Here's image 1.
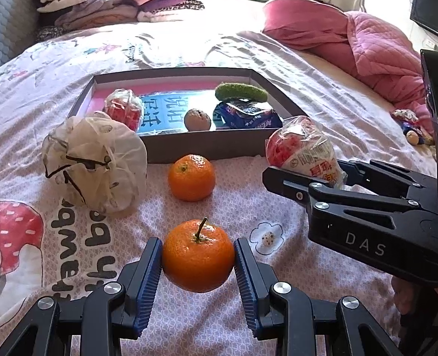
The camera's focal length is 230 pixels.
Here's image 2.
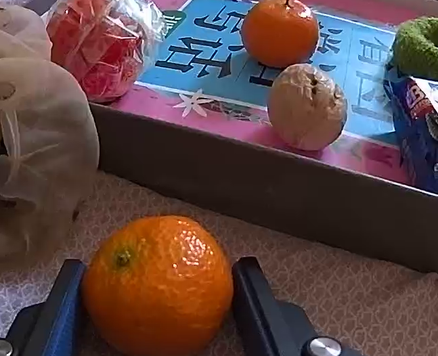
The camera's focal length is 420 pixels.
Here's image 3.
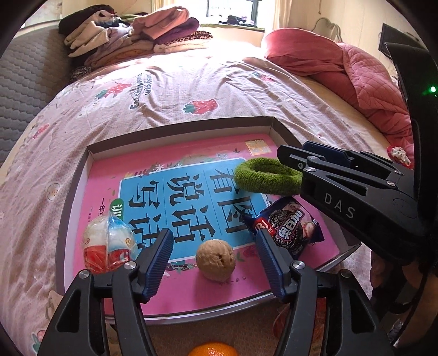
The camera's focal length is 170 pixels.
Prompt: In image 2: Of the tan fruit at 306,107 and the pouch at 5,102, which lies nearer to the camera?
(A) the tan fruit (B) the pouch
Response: B

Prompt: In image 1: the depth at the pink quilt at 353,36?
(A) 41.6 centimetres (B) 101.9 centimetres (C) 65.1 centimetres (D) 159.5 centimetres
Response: C

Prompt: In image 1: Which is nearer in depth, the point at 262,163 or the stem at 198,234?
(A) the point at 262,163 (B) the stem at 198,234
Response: B

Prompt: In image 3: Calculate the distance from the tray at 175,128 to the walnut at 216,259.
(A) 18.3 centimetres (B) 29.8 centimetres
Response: A

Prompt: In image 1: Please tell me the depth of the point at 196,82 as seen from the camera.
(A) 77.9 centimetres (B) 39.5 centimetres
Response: B

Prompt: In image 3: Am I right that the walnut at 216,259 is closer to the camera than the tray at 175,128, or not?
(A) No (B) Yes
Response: B

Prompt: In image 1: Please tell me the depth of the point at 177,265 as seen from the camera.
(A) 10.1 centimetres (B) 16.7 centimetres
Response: A

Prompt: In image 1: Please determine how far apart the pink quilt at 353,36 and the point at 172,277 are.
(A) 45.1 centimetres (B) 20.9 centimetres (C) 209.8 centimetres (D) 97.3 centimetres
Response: D

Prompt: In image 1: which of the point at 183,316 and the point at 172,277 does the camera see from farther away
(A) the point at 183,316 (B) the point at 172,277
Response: A

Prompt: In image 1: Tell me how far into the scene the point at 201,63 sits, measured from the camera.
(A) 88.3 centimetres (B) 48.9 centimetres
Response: B

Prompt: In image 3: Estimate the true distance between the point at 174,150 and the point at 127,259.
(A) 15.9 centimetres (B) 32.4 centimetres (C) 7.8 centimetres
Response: A

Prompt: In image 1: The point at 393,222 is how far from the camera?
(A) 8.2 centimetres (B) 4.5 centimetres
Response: A

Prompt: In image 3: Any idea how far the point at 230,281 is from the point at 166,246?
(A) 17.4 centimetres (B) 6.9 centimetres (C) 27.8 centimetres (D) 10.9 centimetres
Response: B

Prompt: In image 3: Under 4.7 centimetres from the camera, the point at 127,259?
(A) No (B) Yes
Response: A

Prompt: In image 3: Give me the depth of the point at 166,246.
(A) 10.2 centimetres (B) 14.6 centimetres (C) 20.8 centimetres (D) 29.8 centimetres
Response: A

